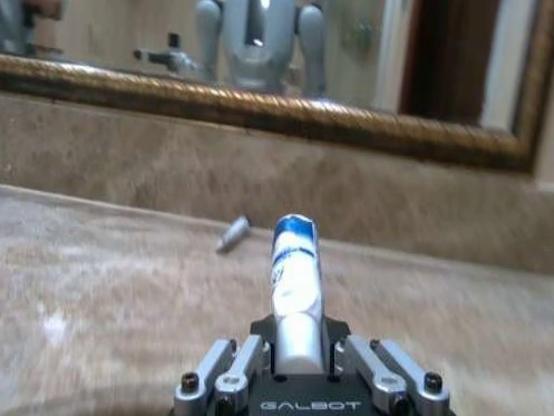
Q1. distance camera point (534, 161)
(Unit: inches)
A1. 23.7 in

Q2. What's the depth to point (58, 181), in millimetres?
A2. 640 mm

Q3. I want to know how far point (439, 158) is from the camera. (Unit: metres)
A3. 0.596 m

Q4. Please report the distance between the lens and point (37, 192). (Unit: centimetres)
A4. 64.0 cm

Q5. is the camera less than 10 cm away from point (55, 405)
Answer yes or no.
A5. no

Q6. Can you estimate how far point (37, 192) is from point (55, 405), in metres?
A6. 0.449 m

